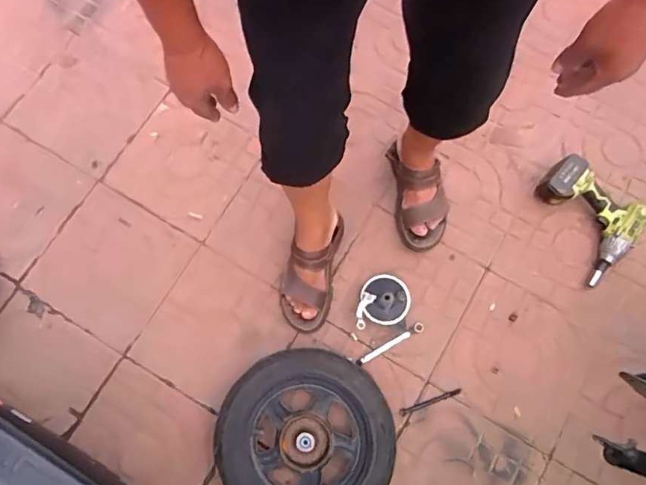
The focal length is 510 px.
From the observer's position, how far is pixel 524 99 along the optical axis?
1.32 meters

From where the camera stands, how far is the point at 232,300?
3.736 ft

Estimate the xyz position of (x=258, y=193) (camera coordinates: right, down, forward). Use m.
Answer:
(-0.148, -0.111, 1.162)

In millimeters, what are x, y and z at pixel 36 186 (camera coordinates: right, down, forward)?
(-678, -133, 1184)

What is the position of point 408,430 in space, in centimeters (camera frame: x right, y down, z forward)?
(17.9, 39.7, 108.0)

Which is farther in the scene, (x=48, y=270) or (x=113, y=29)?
(x=113, y=29)

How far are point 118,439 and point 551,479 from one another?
0.91 m

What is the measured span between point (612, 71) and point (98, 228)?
1.06m

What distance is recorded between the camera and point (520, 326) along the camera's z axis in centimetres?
114.6

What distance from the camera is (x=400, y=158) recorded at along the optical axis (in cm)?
116.9

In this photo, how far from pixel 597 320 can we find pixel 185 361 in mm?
917

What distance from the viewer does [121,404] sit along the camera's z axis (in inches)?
42.20

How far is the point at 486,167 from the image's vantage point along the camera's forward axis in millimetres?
1248

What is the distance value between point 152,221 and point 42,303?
29.9 cm

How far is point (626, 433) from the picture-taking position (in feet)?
3.57

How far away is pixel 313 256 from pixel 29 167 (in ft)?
2.37

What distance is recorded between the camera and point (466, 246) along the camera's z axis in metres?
1.18

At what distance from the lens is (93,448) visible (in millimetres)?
1040

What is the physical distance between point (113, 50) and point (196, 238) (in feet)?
1.80
